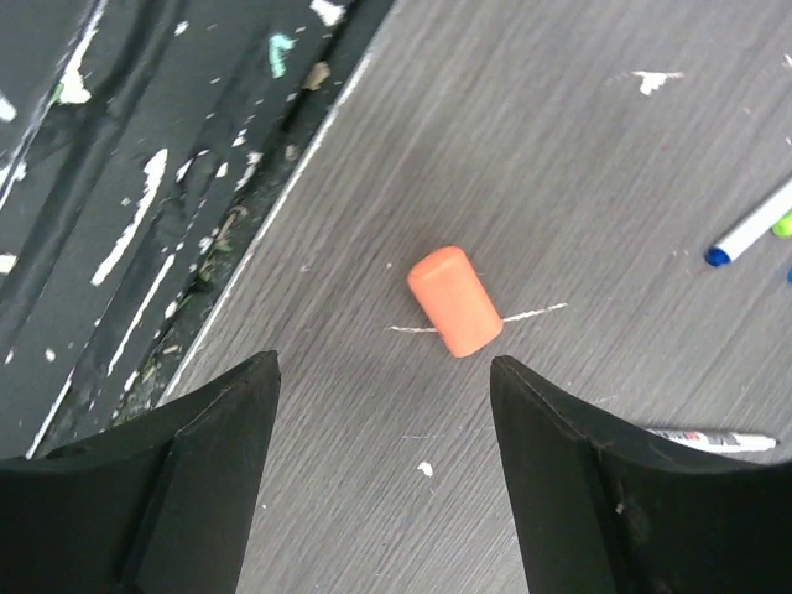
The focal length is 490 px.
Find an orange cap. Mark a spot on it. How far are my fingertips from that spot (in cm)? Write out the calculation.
Where the fingertips would meet: pixel (382, 361), depth: about 14.9 cm
Orange cap: pixel (447, 287), depth: about 17.7 cm
Ahead = object depth - fingertip depth = 17.7 - 14.9 = 2.8 cm
Right of the fingertips: about 2.3 cm
Down from the fingertips: about -2.3 cm
Distance = sqrt(ahead^2 + right^2 + down^2) = sqrt(2.8^2 + 2.3^2 + (-2.3)^2) = 4.3 cm
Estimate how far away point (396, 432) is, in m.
0.212
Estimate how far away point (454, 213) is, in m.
0.188
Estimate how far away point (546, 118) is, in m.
0.186
